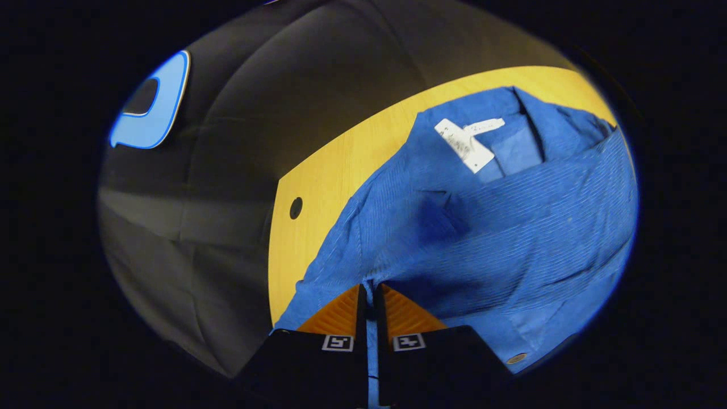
**Question:** farther from camera: point (351,183) than point (449,174)?
**Answer:** yes

**Question:** farther from camera: point (328,340) than point (368,218)?
**Answer:** no

**Question:** farther from camera: point (378,125) than point (381,265)?
**Answer:** yes

**Question:** Quick one: depth of point (345,147) in millimeters? A rough figure will do.
**Answer:** approximately 335 millimetres

**Question:** how far point (368,218) from point (449,174)
Use millimeters. A rough figure will do.
**Answer:** approximately 119 millimetres

**Question:** How far are point (378,125) and point (328,340) from each other in millimeters? A rough figure will do.
**Answer:** approximately 332 millimetres

**Question:** What distance separates point (381,265) from point (345,147) in millimeters? A rough figure will do.
**Answer:** approximately 258 millimetres

